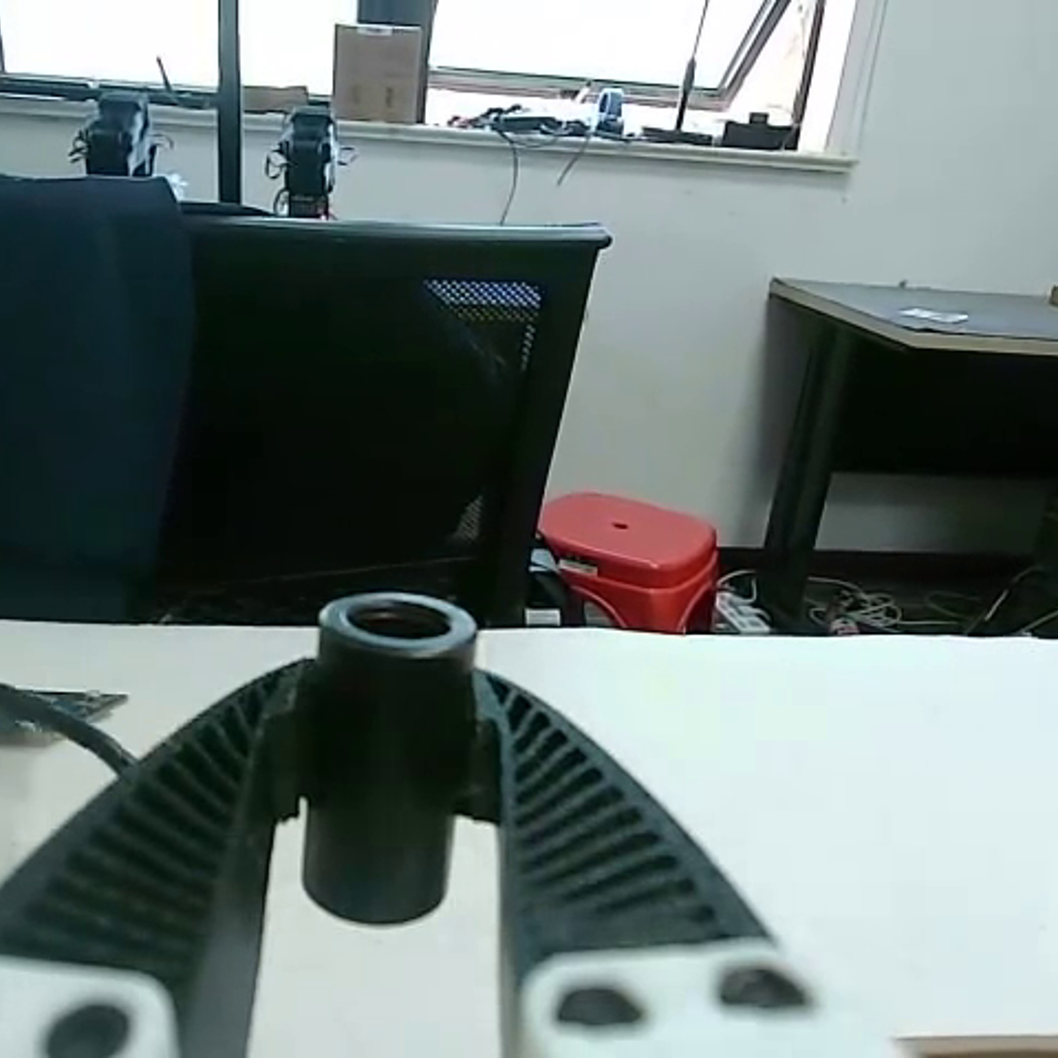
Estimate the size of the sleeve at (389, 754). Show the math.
Physical size ≈ 4.4 cm
Edges: (379, 925), (400, 595)
Size in pixels = √((400 − 379)² + (925 − 595)²) = 331 px
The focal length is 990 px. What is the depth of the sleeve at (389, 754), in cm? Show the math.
Distance from the camera = focal length × physical size / size in pixels = 990 × 4.4 / 331 = 13.2 cm
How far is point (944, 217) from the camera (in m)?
2.516
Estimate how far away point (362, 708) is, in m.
0.124
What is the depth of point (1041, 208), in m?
2.505
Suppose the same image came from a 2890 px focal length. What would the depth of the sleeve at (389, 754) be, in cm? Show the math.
Distance from the camera = focal length × physical size / size in pixels = 2890 × 4.4 / 331 = 38.4 cm
